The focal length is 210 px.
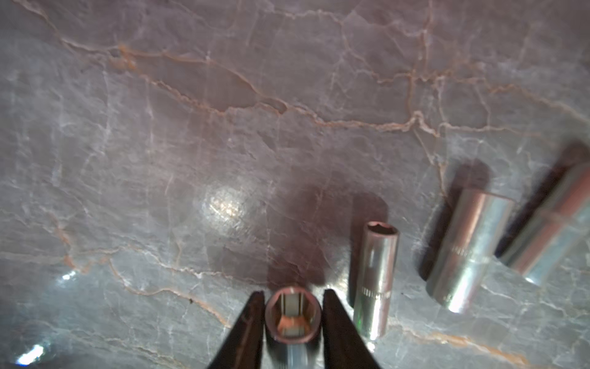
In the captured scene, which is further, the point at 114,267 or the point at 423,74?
the point at 114,267

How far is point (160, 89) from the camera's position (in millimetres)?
89

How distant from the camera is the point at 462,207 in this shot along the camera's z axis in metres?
0.09

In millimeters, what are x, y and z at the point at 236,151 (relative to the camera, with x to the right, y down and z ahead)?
(-25, -13, 93)

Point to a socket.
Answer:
(292, 314)

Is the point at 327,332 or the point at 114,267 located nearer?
the point at 327,332

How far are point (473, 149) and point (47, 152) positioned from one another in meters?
0.19

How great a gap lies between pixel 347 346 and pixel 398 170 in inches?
2.61

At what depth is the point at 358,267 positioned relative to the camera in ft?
0.33

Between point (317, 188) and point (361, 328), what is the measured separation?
0.208 ft

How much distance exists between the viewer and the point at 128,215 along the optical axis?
102 mm

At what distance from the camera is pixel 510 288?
10.0 cm

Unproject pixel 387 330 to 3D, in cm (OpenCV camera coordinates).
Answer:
(5.0, 7.2, 10.8)

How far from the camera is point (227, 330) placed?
113mm

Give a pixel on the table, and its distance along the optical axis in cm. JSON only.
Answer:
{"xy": [159, 144], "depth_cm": 9.4}

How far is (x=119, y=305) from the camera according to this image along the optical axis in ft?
0.37

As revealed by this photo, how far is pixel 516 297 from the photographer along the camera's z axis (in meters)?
0.10

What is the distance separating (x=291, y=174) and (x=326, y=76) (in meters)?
0.04
